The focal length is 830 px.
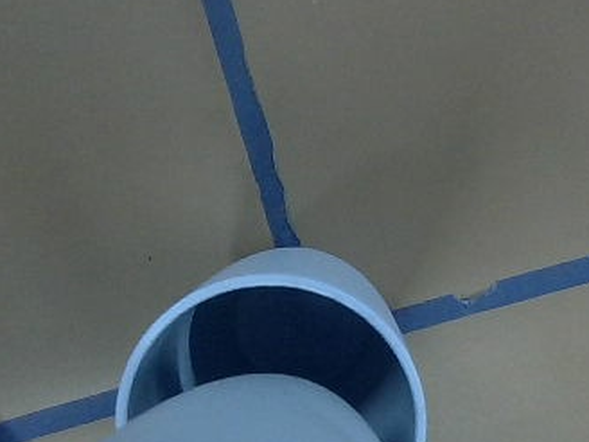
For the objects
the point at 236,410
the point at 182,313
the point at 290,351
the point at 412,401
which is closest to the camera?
the point at 236,410

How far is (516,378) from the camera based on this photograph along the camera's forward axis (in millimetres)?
304

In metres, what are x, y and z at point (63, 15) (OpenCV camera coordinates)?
(-0.080, -0.071, 0.305)

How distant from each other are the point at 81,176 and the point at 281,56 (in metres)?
0.08

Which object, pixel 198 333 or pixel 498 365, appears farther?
pixel 498 365

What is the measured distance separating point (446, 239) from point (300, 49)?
0.09m

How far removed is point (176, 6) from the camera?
0.30 m

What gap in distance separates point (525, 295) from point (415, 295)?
0.04 metres

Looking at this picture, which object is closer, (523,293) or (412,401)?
(412,401)

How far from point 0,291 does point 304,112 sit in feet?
0.43

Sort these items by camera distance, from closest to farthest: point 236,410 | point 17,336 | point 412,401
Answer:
1. point 236,410
2. point 412,401
3. point 17,336

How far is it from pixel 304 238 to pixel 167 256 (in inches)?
2.00

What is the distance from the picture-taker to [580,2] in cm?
28.8

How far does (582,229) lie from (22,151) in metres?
0.20

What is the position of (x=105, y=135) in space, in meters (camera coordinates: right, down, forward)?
(-0.067, -0.030, 0.308)

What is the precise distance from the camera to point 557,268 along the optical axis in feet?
0.98

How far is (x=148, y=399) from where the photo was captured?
0.21 meters

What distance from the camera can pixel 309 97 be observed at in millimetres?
300

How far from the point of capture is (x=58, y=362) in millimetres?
318

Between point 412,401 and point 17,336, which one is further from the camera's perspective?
point 17,336

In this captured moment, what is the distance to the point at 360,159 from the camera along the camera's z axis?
301 mm

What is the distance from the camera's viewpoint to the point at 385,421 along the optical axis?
257mm

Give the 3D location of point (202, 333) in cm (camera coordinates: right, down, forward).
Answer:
(-3.0, 3.6, 26.9)
